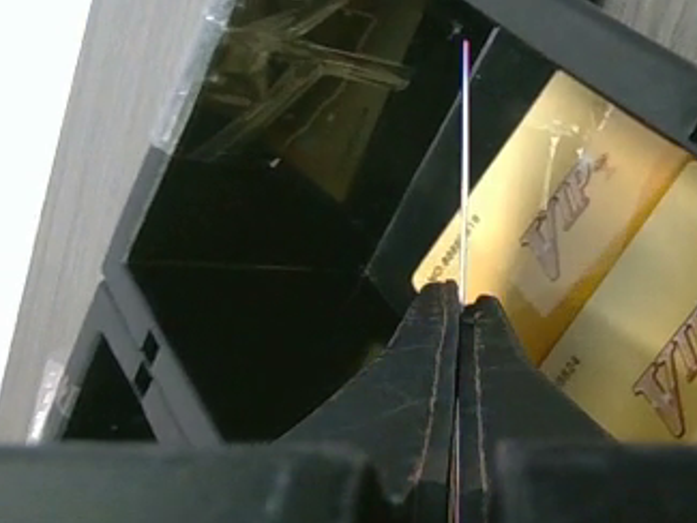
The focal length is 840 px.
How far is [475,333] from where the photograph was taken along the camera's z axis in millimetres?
121

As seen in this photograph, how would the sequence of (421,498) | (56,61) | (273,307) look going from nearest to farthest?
(421,498) < (273,307) < (56,61)

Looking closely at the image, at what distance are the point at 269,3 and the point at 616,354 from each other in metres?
0.11

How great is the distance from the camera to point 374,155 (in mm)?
230

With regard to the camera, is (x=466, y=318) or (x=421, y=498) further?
(x=466, y=318)

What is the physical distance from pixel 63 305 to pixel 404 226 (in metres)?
0.25

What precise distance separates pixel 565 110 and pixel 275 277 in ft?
0.30

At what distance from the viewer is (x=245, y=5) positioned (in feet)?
0.60

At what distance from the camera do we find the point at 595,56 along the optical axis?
10.9cm

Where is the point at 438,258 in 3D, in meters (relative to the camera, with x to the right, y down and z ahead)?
(0.025, -0.001, 0.232)

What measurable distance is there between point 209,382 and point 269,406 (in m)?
0.01

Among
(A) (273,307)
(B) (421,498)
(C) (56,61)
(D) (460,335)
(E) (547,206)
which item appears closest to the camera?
(B) (421,498)

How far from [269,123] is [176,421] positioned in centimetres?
7.2

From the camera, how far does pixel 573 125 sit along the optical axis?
19.9 cm

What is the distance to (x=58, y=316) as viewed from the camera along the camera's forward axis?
1.450 feet

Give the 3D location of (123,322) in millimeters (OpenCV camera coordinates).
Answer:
(-53, 14, 212)

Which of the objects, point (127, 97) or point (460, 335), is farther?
point (127, 97)

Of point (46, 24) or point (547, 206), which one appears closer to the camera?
point (547, 206)

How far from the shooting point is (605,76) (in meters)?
0.11

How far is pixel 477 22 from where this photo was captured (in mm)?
216

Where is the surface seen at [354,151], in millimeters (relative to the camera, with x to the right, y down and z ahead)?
(2, -30, 226)

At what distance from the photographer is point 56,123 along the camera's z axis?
46.1cm

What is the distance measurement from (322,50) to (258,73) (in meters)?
0.02
